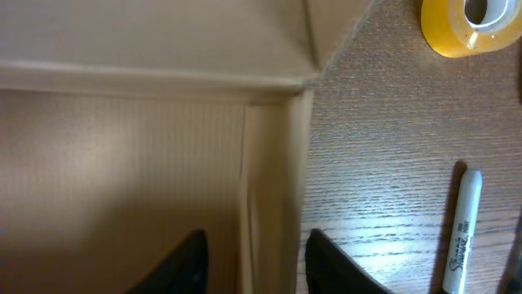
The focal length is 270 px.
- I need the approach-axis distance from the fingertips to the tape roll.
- 8.5 centimeters
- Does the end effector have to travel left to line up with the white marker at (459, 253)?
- Nope
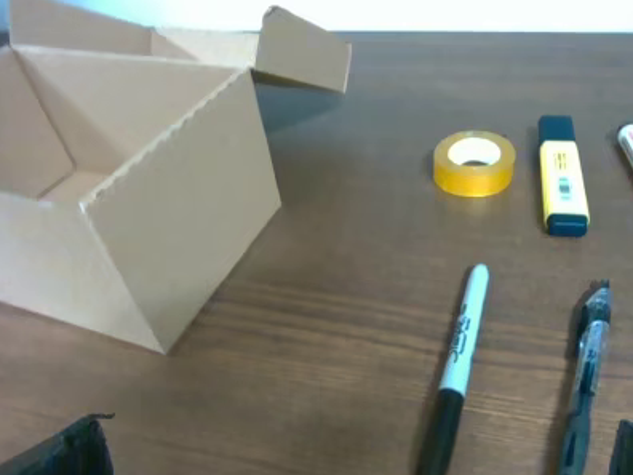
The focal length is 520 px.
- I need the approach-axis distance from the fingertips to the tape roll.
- 29.0 centimeters
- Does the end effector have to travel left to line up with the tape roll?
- Nope
